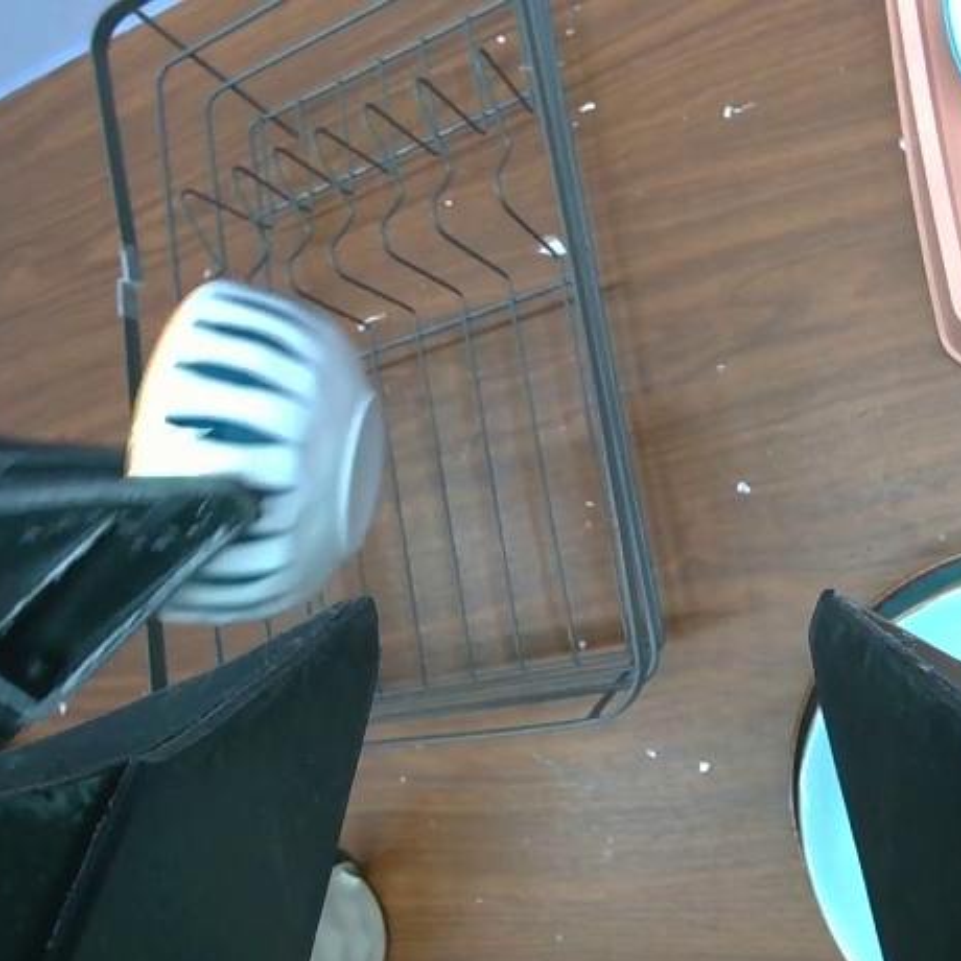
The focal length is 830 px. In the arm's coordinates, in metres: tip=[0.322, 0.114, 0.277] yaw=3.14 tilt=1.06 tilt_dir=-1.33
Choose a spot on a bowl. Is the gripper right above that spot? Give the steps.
Bowl: pixel (260, 448)
Going straight down, the gripper lands at: (819, 617)
Error right in the image ≈ -0.113 m
Error up in the image ≈ 0.047 m
Image right, in the arm's axes = (cos(yaw), sin(yaw)) = (cos(3.14), sin(3.14)) = (-1.000, 0.002)
Image up, in the arm's axes = (-sin(yaw), cos(yaw)) = (-0.002, -1.000)
Move = error right × image right + error up × image up = -0.113 × (-1.000, 0.002) + 0.047 × (-0.002, -1.000) = (0.113, -0.047) m
New position = tip + move = (0.322, 0.114) + (0.113, -0.047) = (0.435, 0.067) m
Length of the move = √(0.113² + (-0.047)²) = 0.122 m
Lined up (within 0.02 m)? 0.122 ≥ 0.02, so no
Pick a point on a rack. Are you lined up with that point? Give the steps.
Rack: pixel (594, 439)
Going straight down, the gripper lands at: (819, 617)
Error right in the image ≈ -0.111 m
Error up in the image ≈ 0.094 m
Image right, in the arm's axes = (cos(yaw), sin(yaw)) = (cos(3.14), sin(3.14)) = (-1.000, 0.002)
Image up, in the arm's axes = (-sin(yaw), cos(yaw)) = (-0.002, -1.000)
Move = error right × image right + error up × image up = -0.111 × (-1.000, 0.002) + 0.094 × (-0.002, -1.000) = (0.111, -0.094) m
New position = tip + move = (0.322, 0.114) + (0.111, -0.094) = (0.433, 0.020) m
Length of the move = √(0.111² + (-0.094)²) = 0.145 m
Lined up (within 0.02 m)? 0.145 ≥ 0.02, so no
